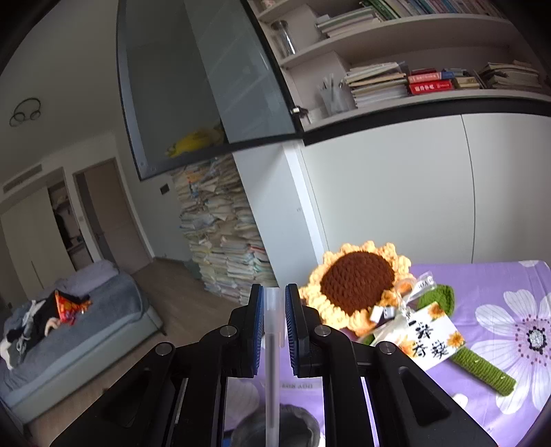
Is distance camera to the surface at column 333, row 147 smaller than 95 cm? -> Yes
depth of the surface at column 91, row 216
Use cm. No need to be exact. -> 257
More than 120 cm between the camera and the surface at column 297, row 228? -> No
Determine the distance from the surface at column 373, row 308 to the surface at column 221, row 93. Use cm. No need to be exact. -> 56
